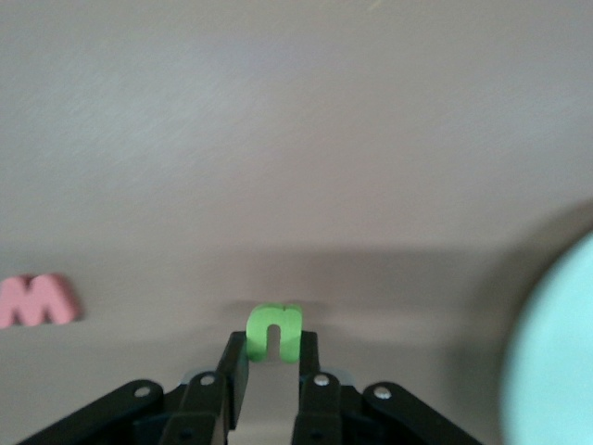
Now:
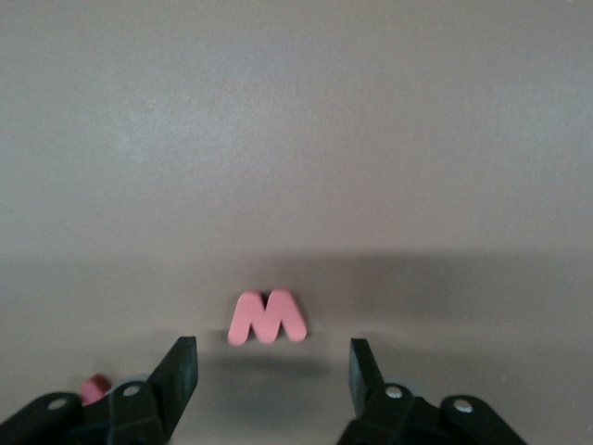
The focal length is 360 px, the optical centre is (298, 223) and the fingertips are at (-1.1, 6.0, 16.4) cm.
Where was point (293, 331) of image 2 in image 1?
[57, 315]
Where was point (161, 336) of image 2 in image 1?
out of view
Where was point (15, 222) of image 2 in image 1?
out of view
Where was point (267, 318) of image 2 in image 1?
[29, 302]
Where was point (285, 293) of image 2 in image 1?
[49, 278]
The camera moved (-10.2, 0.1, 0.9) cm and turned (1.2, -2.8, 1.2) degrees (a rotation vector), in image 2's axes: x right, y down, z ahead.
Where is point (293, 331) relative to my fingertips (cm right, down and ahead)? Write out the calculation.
Same point in image 1: (57, 315)
Lens distortion: small
Without the rotation = (57, 315) rotated by (-1.2, 2.8, -1.2) degrees = (82, 325)
Disparity in x = 82 − 293 = -211 px
Pixels from centre = 82 − 298 = -216 px
Depth = (focal length × move right − pixels from centre × move ahead) / disparity = (360 × (-10.2) − (-216) × 0.9) / (-211) = (-3672 − (-194.4)) / (-211) = -3477.6 / (-211) = 16.5 cm
Right of the camera = (x − centre x) × depth / focal length = (293 − 298) × 16.5 / 360 = -0.2 cm
Down from the camera = (y − centre y) × depth / focal length = (331 − 223) × 16.5 / 360 = 5.0 cm
From the fingertips = (right, down, depth) − fingertips = (-0.2, 5.0, 16.5) − (-1.1, 6.0, 16.4) = (0.9, -1.0, 0.1) cm
Between the fingers? yes
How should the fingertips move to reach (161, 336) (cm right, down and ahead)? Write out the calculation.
Same point in image 1: out of view, so can't triangulate
Estimated depth ≈ 17.5 cm
Right of the camera = (x − centre x) × depth / focal length = (161 − 298) × 17.5 / 360 = -6.7 cm
Down from the camera = (y − centre y) × depth / focal length = (336 − 223) × 17.5 / 360 = 5.5 cm
From the fingertips = (right, down, depth) − fingertips = (-6.7, 5.5, 17.5) − (-1.1, 6.0, 16.4) = (-5.6, -0.5, 1.1) cm
Between the fingers? no
